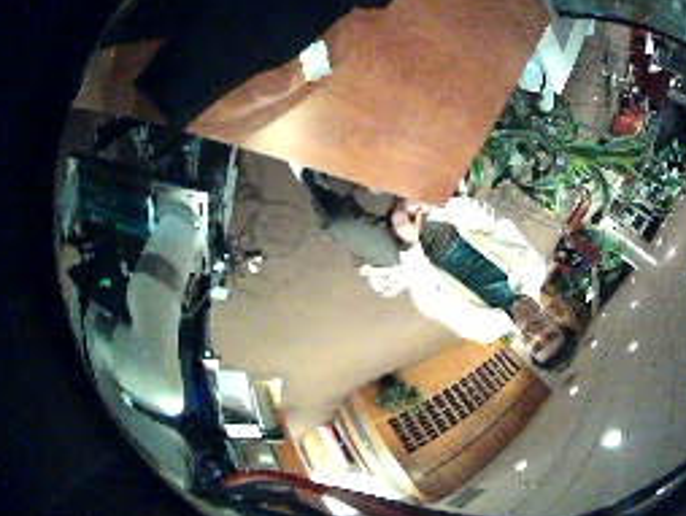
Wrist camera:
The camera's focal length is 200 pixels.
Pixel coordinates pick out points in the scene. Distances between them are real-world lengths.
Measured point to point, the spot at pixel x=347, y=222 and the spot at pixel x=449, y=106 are 40.7 cm apart.
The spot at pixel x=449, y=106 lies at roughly 25.7 cm from the camera.
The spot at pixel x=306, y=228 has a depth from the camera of 129.7 cm.
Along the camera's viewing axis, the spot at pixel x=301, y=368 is 263.1 cm out.
